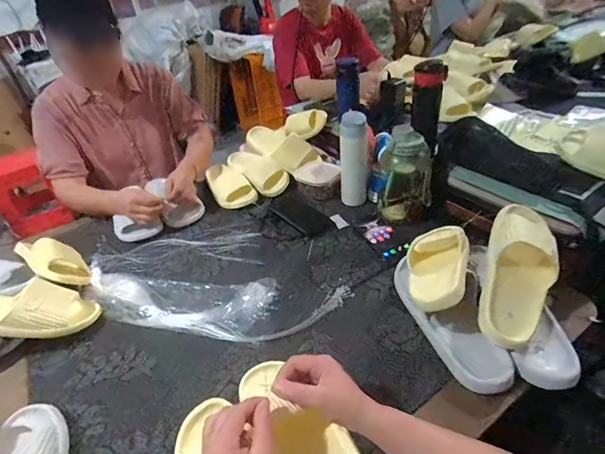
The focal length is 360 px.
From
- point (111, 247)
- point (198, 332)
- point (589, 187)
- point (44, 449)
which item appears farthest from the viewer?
point (111, 247)

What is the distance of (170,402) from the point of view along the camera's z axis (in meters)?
0.544

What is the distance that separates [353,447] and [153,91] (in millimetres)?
1085

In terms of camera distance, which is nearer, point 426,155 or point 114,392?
point 114,392

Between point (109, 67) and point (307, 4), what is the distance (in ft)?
2.535

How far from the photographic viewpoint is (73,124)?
1.014 m

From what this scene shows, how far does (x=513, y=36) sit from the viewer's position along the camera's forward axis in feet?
4.169

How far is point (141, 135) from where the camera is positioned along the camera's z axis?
3.644 ft

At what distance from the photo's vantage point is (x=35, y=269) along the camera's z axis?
69.2 centimetres

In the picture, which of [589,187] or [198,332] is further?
[589,187]

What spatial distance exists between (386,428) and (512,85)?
1015 mm

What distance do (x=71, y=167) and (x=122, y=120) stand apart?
0.200 metres

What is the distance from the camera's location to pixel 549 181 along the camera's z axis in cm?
70.2

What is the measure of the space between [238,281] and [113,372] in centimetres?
26.5

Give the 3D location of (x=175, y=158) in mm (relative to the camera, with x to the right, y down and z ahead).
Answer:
(-415, -223, 1169)

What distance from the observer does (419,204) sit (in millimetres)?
829

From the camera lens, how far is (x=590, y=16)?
1393 millimetres

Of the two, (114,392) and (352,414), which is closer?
(352,414)

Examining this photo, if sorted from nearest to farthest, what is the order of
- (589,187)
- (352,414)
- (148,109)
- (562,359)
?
(352,414), (562,359), (589,187), (148,109)

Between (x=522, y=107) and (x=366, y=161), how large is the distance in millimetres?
530

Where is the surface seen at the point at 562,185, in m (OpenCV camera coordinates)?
(0.502, -0.080, 0.694)

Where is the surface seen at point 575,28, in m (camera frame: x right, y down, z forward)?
(1.076, -0.783, 1.421)

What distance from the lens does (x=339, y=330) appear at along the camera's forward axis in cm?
62.4
